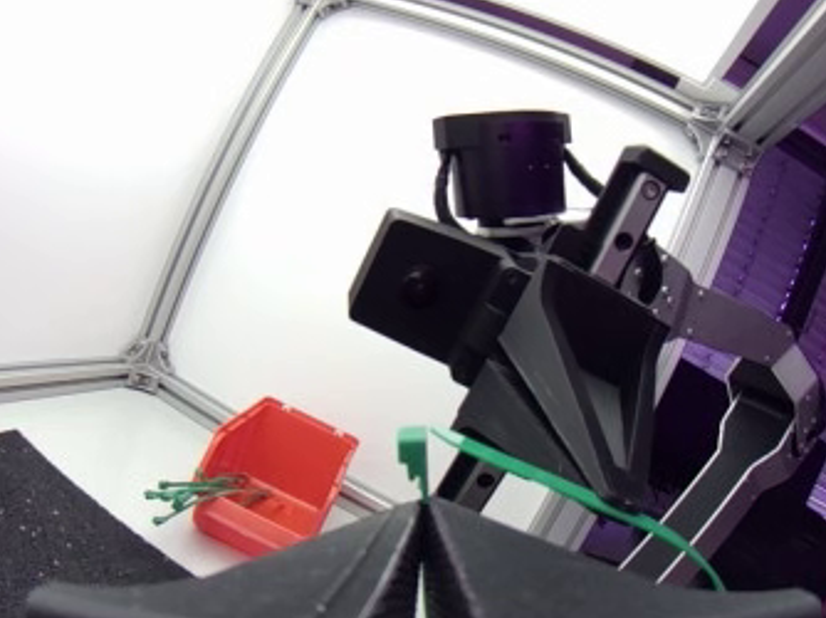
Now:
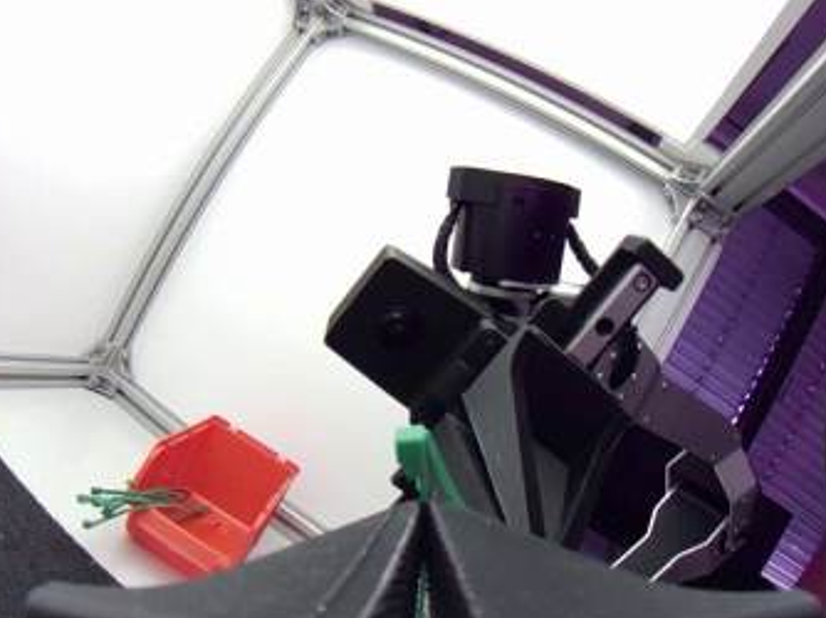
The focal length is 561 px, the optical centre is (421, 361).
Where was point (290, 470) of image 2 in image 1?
[350, 444]
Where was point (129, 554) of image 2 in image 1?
[200, 546]
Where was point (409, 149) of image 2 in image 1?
[429, 112]
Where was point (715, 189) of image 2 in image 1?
[738, 124]
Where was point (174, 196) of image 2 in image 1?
[195, 185]
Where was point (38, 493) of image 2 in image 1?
[98, 496]
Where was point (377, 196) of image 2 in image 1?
[395, 166]
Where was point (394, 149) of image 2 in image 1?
[414, 114]
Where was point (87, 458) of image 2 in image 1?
[135, 457]
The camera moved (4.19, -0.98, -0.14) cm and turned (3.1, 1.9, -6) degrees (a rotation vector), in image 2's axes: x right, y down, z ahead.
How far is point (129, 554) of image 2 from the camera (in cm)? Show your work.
In image 1: (200, 546)
Lens distortion: too large to triangulate
Depth by eye ≈ 53.0 cm
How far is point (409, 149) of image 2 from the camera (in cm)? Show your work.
In image 1: (429, 112)
Lens distortion: too large to triangulate
Depth by eye ≈ 83.9 cm
